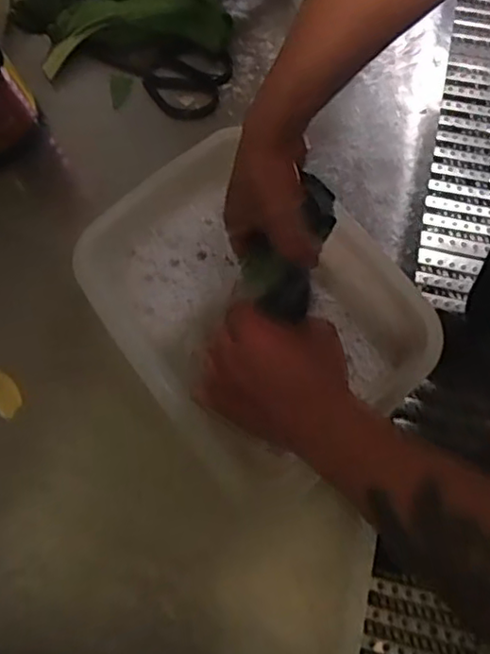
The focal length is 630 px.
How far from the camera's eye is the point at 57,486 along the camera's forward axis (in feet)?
2.258

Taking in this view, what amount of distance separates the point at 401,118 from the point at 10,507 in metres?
0.592

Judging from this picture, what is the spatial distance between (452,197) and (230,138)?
0.969 m

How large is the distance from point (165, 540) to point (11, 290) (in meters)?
0.335

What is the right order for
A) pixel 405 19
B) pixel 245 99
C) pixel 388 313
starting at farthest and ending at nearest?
1. pixel 245 99
2. pixel 388 313
3. pixel 405 19

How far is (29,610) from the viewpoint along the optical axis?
66.8 cm

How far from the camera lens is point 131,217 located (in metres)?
0.674

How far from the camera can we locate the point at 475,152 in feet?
4.947

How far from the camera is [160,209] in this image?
680mm

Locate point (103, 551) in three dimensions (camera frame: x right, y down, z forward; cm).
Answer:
(-12.9, 19.6, 66.3)

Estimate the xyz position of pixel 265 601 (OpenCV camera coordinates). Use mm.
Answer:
(22, 241, 659)

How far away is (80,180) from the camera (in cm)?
78.5

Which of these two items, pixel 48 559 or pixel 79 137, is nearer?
pixel 48 559

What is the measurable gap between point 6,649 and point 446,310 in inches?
40.75

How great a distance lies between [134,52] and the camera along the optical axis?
769mm

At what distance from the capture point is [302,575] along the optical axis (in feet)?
2.167

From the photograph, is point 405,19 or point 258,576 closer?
point 405,19

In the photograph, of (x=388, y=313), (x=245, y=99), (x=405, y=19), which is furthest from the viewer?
(x=245, y=99)

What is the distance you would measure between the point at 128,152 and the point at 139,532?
42.2 cm

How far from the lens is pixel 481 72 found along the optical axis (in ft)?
5.010

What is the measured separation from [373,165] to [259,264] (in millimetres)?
268

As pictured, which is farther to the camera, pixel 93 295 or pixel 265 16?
pixel 265 16

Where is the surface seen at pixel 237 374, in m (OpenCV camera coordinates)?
(-0.004, 0.031, 0.515)
